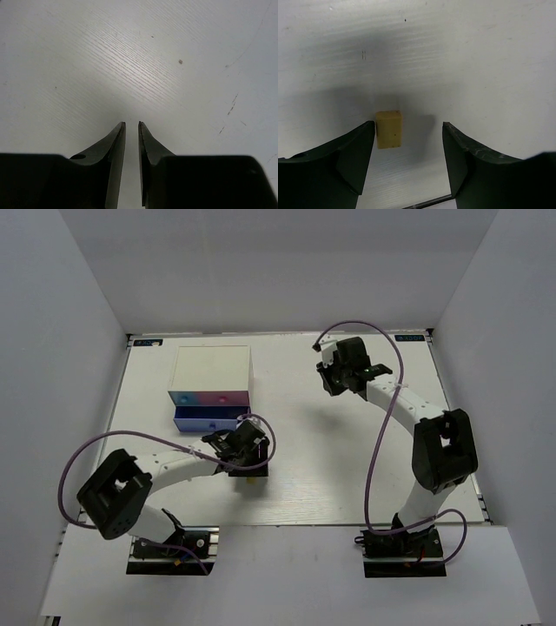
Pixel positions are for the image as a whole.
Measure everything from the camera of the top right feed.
### On which side, left or right, of the fingers is the small tan eraser @ column 389, row 129?
Confirmed: left.

